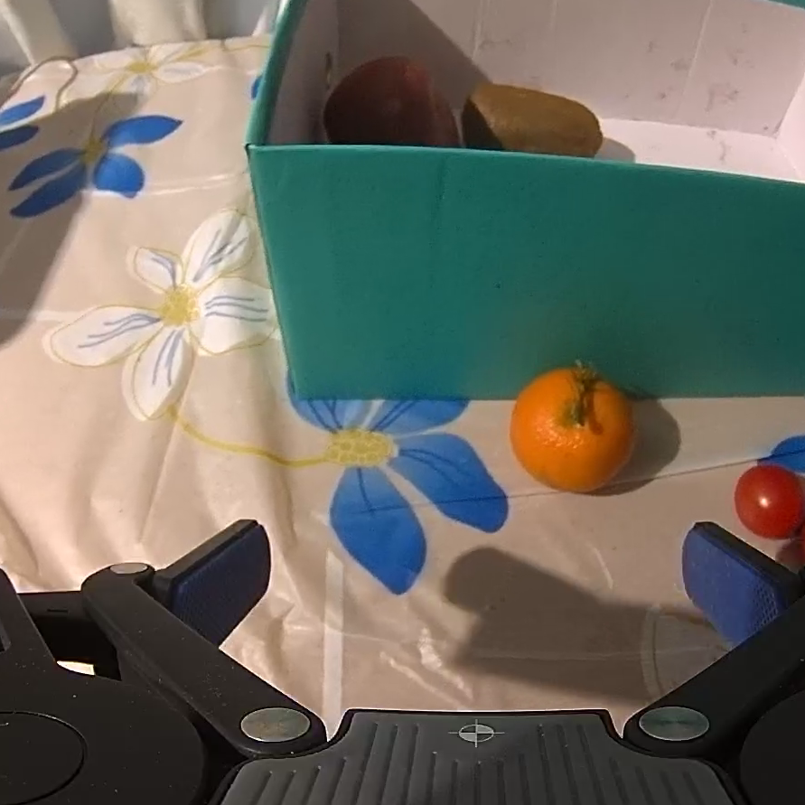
Would the part of the teal box @ column 617, row 285 be in the half of this photo touching the neighbouring image if the neighbour went on the right?
yes
Which way should a virtual pan shift the view, left or right, so that the teal box @ column 617, row 285 drifts toward the edge?
left
